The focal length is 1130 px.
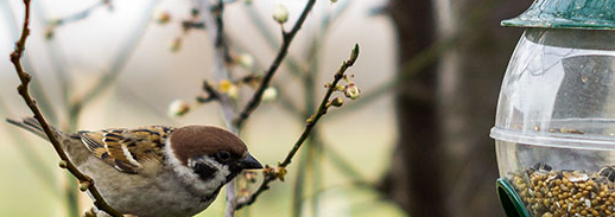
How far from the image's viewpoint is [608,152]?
5.57 feet

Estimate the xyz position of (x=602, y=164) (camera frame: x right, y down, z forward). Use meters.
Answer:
(0.45, 0.08, 1.71)

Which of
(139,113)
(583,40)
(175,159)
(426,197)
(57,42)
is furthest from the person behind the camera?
(139,113)

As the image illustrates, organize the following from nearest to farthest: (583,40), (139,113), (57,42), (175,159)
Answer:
(583,40), (175,159), (57,42), (139,113)

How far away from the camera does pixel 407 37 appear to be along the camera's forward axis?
3001mm

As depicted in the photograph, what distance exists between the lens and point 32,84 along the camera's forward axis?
294 cm

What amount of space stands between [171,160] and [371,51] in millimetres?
2201

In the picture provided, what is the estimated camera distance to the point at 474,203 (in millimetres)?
3559

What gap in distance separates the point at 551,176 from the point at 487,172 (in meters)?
1.75

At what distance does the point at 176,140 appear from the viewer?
7.04ft

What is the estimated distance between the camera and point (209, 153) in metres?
2.07

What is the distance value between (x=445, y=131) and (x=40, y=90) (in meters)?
1.44

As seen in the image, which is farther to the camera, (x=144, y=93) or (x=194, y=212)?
(x=144, y=93)

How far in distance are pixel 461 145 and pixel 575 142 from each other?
185 centimetres

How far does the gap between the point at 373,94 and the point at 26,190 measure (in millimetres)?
12401

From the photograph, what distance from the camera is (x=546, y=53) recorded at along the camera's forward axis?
1781 mm

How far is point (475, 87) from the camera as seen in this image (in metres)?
3.53

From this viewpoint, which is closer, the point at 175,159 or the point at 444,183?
the point at 175,159

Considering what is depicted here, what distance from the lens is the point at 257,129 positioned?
4.05 meters

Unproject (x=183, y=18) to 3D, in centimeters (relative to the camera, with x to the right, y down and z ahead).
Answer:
(-28, -21, 260)

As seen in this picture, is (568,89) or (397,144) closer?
(568,89)

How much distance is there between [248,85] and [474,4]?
1.56 metres

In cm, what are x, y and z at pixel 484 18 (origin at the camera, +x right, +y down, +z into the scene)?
(54, -28, 346)
